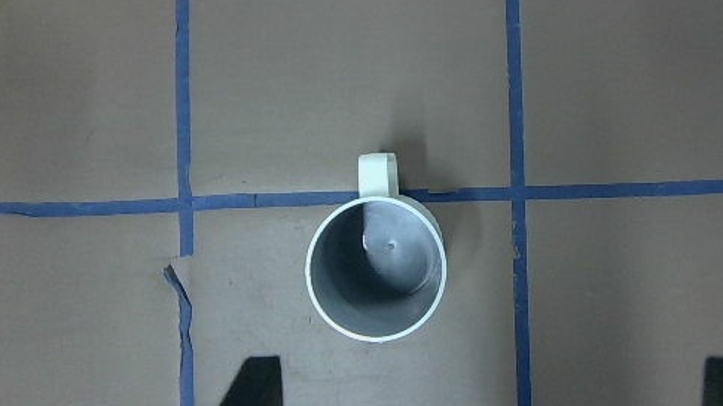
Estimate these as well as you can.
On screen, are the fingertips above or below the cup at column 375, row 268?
below
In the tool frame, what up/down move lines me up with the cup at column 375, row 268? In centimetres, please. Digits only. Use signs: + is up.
-8.2
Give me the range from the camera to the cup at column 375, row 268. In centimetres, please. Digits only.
49.6
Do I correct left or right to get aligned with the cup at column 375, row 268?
left
